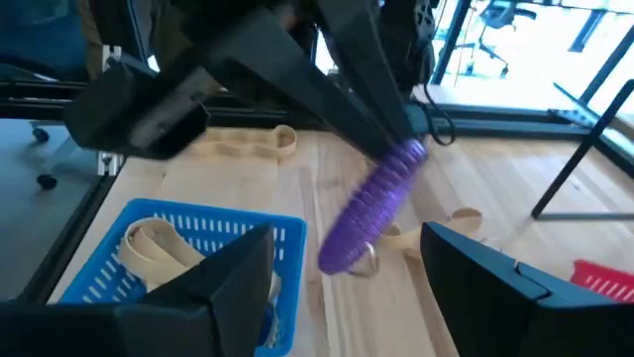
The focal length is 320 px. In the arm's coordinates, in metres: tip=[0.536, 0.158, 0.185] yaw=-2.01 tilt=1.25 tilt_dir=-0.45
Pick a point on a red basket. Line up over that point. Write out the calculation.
Red basket: pixel (608, 282)
Spot straight below the gripper: (354, 232)
Error right in the picture ≈ 0.251 m
Error up in the picture ≈ 0.089 m (as if seen from straight overhead; perspective puts the point's pixel below the landing spot)
Picture right, in the arm's axes = (cos(yaw), sin(yaw)) = (cos(-2.01), sin(-2.01)) = (-0.425, -0.905)
Picture up, in the arm's axes = (-sin(yaw), cos(yaw)) = (0.905, -0.425)
Move = error right · picture right + error up · picture up = 0.251 · (-0.425, -0.905) + 0.089 · (0.905, -0.425) = (-0.026, -0.265) m
Goal = tip + move = (0.536, 0.158) + (-0.026, -0.265) = (0.510, -0.107) m
Length of the move = √((-0.026)² + (-0.265)²) = 0.266 m
Lined up before the move (within 0.02 m)? 0.266 ≥ 0.02, so no
